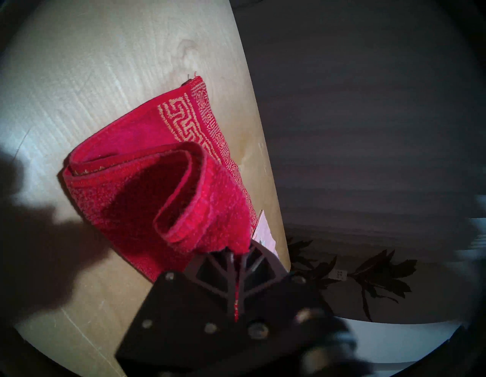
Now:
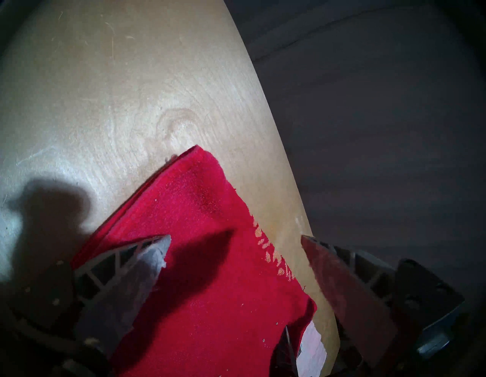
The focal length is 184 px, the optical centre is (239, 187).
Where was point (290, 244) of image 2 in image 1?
[254, 160]
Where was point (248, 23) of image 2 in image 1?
out of view
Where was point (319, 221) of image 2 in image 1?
[273, 166]
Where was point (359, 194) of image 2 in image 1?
[307, 142]
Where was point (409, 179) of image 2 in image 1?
[350, 131]
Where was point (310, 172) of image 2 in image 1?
[269, 120]
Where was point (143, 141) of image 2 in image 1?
[170, 56]
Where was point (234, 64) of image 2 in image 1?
[221, 13]
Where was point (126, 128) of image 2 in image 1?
[161, 46]
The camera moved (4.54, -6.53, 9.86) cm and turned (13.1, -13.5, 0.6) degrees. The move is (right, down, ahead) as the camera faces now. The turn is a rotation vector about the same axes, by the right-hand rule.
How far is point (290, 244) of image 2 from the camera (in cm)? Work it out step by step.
In image 1: (254, 160)
Lens distortion: small
Corrected for the turn = (254, 160) rotated by (-13.1, 13.5, -0.6) degrees = (299, 202)
Parallax in y = 202 − 244 = -42 px
Pixels from centre = 202 − 187 = 15 px
Depth = (focal length × move down − pixels from centre × move ahead) ÷ parallax = (184 × (-6.53) − 15 × 9.86) ÷ (-42) = (-1201.52 − 147.9) ÷ (-42) = -1349.42 ÷ (-42) = 32.1 cm
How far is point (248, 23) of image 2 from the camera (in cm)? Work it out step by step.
In image 1: out of view, so can't triangulate
Depth by eye ≈ 67.3 cm
